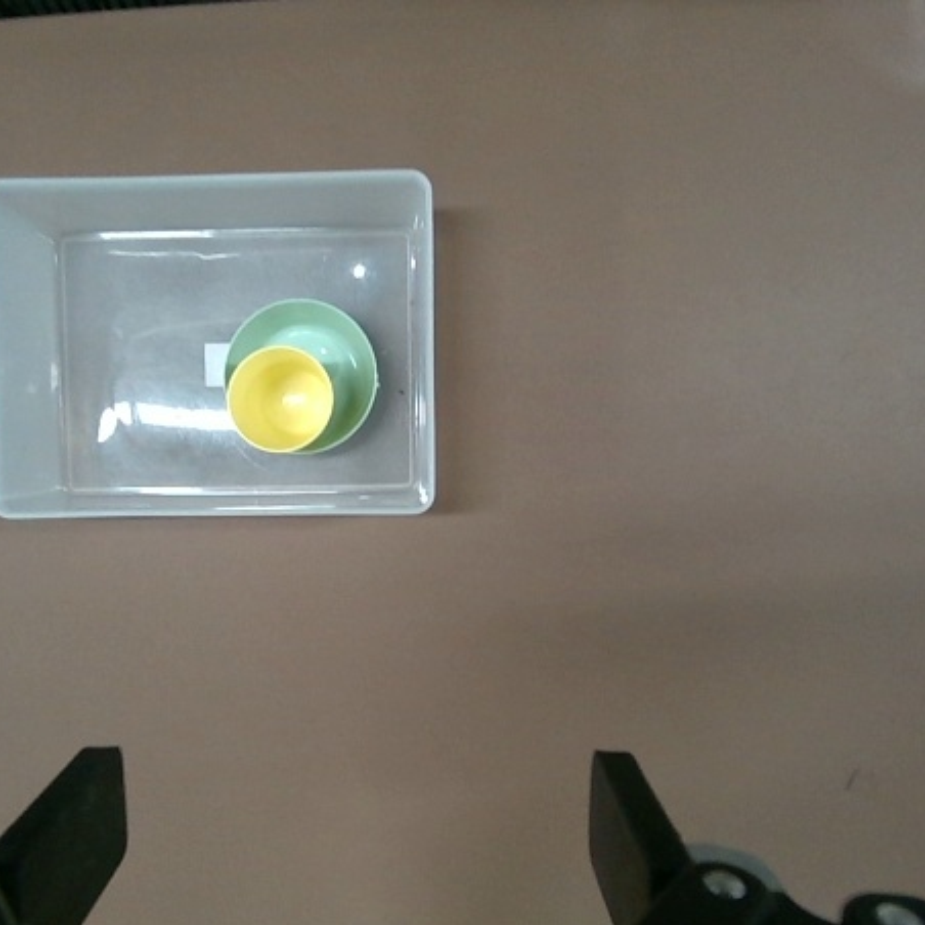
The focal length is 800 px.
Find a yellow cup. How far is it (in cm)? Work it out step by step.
Pixel: (281, 387)
Endpoints: (280, 346), (280, 451)
Span in pixels = 451 - 346 = 105 px
Actual span ≈ 7.6 cm
Depth = focal length × actual span / span in pixels = 800 × 7.6 / 105 = 57.9 cm
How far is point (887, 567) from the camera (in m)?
0.662
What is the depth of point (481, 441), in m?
0.659
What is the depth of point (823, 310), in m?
0.650
